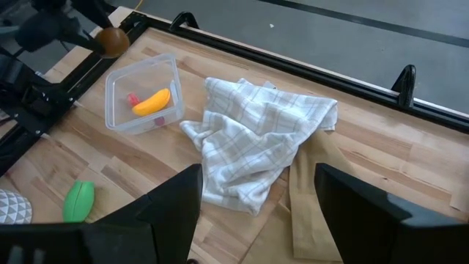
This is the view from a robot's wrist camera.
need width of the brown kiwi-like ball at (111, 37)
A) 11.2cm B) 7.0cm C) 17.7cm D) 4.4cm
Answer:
D
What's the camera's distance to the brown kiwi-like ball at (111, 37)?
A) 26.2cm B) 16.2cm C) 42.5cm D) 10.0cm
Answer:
C
